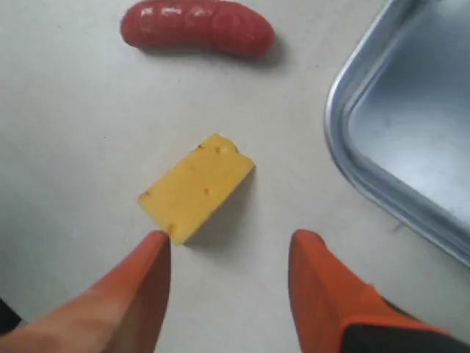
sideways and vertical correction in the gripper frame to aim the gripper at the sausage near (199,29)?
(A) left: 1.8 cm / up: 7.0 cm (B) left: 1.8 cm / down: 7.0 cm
A
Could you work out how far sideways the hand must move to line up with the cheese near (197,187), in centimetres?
left: 1.9 cm
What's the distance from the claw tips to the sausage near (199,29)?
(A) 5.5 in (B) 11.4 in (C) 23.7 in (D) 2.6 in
A
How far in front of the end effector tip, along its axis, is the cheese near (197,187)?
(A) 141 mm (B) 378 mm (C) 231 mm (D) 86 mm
D
